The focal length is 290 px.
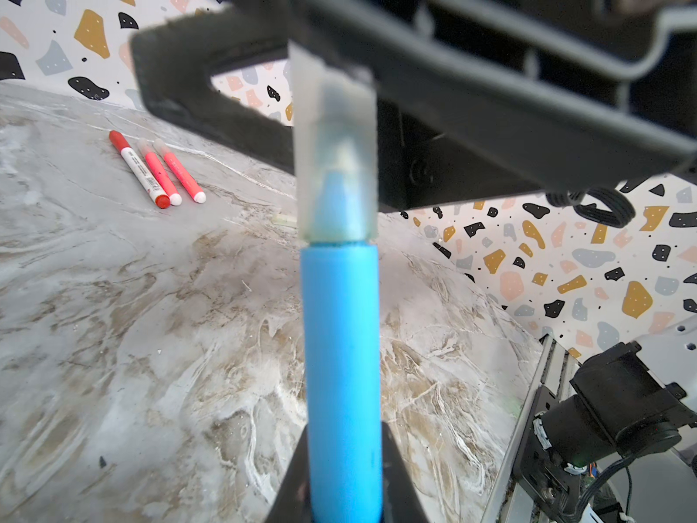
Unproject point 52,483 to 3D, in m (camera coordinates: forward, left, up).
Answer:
(0.160, 0.165, -0.115)

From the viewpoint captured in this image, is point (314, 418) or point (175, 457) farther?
point (175, 457)

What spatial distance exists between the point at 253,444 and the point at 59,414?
122 mm

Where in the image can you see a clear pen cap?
(336, 158)

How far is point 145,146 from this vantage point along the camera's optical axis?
0.43 meters

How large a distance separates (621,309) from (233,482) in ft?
2.31

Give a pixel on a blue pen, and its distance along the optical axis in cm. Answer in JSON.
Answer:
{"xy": [342, 339], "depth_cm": 5.3}

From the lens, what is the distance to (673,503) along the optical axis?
0.40 meters

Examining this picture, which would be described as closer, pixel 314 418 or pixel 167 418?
pixel 314 418

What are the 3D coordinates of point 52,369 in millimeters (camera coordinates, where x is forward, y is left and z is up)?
(198, 200, -68)

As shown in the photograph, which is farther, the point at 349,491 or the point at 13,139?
the point at 13,139

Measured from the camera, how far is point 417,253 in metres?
0.62

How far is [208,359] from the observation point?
9.90 inches

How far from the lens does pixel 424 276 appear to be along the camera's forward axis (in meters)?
0.56

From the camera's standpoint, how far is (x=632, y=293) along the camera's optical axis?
0.55 metres

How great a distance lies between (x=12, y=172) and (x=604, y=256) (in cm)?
87.3

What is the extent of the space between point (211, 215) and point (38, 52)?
13.28 inches

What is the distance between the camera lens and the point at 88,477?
0.17 metres

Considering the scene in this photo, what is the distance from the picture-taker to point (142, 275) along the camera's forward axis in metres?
0.28
